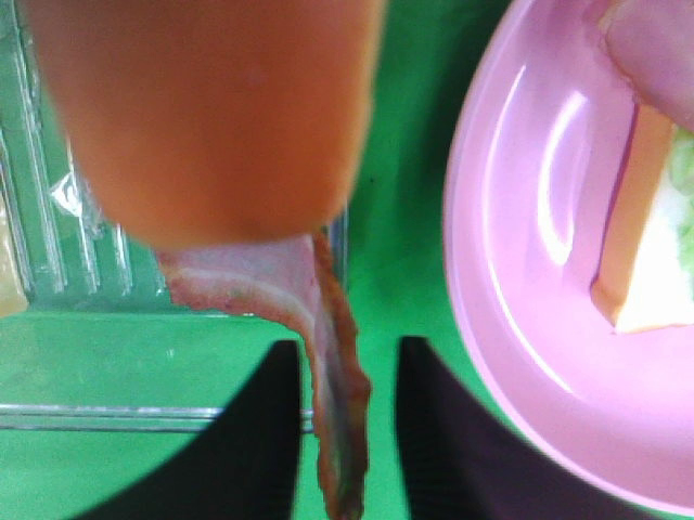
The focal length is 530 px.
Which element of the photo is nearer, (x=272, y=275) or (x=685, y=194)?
(x=685, y=194)

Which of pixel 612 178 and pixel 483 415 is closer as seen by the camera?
pixel 483 415

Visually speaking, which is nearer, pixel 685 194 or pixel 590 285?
pixel 685 194

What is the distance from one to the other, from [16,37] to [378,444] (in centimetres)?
17.9

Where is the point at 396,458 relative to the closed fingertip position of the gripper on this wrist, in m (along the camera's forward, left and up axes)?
(0.085, -0.020, -0.053)

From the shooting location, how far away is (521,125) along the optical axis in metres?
0.155

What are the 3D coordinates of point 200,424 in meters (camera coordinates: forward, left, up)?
(0.140, 0.038, -0.049)

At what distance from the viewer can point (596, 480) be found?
16.8 cm

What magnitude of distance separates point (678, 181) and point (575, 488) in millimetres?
107

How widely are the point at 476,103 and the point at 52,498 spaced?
0.219m

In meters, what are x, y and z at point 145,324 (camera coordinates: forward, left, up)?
(0.181, 0.067, -0.030)

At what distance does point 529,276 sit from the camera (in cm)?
17.4

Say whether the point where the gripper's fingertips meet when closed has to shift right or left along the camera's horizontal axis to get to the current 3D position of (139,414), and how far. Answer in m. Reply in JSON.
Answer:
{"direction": "left", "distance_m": 0.053}

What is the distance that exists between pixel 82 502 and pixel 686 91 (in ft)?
0.816

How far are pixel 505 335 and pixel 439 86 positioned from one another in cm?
7.9

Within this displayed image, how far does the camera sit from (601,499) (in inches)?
2.45

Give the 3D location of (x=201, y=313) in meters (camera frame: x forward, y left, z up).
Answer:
(0.182, 0.049, -0.026)

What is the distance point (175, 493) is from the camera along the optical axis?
0.064 meters

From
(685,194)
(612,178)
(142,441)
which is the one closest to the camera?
(685,194)

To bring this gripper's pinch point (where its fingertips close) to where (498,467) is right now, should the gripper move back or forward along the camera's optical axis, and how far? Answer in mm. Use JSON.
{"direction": "back", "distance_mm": 51}

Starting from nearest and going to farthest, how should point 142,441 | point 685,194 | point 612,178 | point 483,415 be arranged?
point 483,415 → point 685,194 → point 612,178 → point 142,441

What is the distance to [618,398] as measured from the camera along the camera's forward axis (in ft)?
0.606

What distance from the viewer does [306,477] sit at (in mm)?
209

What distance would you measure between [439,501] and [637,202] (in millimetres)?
113

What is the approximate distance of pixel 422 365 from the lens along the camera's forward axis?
101mm

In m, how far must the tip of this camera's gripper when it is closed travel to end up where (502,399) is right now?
0.060

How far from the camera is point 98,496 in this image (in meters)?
0.214
